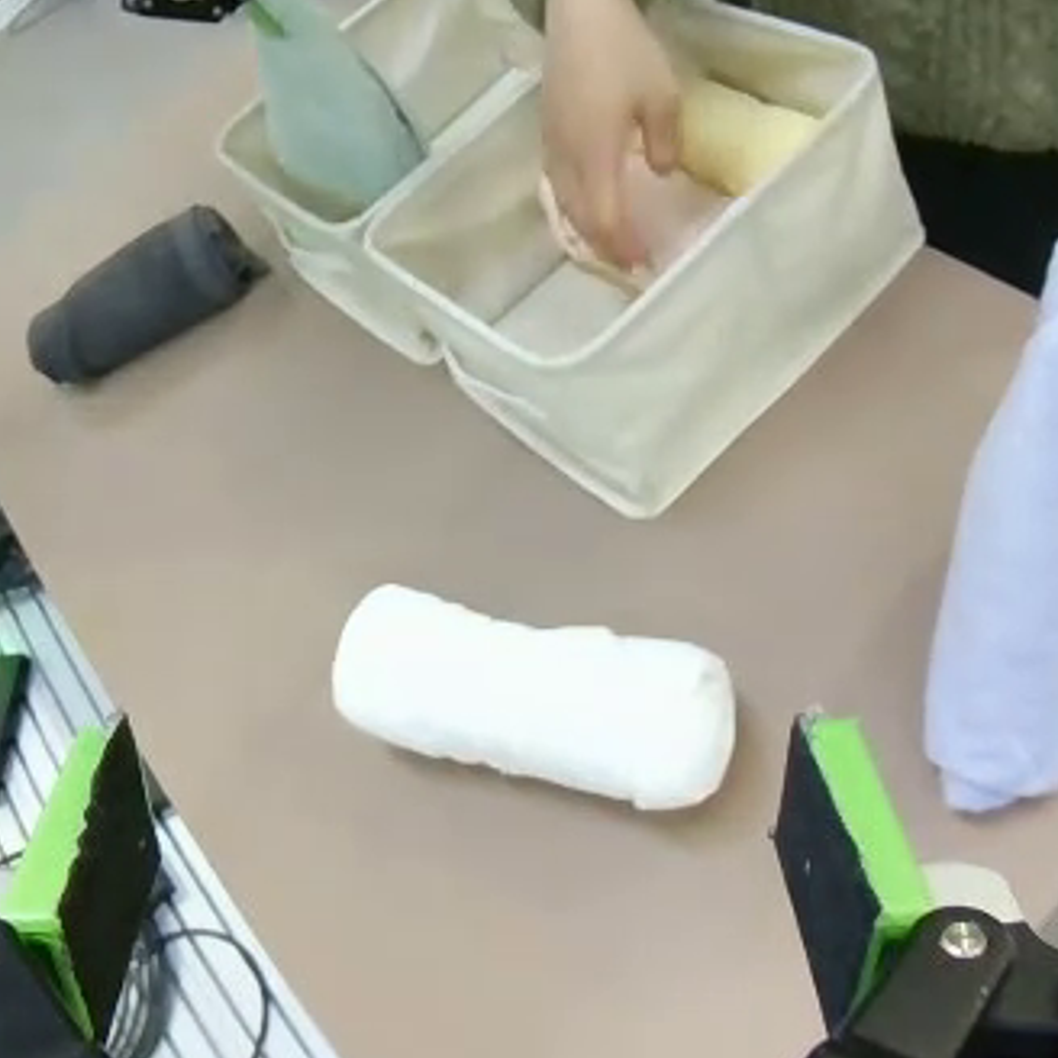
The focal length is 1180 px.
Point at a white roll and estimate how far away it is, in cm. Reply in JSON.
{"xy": [601, 711], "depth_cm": 55.2}
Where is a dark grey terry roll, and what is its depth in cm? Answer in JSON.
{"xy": [175, 272], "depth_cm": 94.7}
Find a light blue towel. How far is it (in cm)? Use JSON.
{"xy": [1014, 669], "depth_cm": 48.2}
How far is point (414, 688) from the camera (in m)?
0.604
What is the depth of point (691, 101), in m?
0.762
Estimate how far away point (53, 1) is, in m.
4.114
